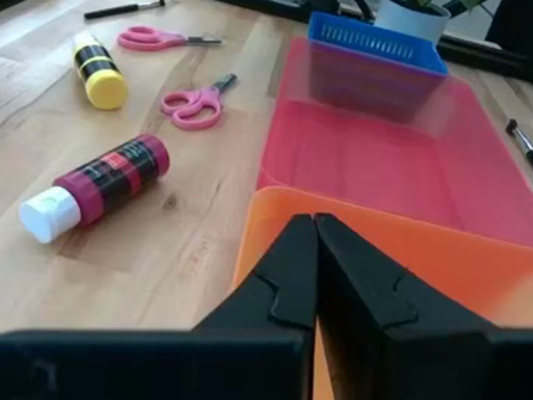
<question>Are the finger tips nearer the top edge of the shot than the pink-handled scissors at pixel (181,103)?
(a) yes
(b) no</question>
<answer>b</answer>
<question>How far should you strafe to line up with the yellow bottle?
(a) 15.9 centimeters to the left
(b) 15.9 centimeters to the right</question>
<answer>a</answer>
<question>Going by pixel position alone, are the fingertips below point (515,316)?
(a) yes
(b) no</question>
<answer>b</answer>
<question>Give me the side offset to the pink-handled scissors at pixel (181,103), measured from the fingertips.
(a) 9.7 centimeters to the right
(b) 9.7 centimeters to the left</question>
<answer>b</answer>
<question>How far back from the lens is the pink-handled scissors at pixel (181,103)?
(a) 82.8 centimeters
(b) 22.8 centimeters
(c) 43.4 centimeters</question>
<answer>c</answer>
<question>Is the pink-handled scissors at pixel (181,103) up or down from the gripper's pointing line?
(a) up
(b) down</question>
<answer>b</answer>
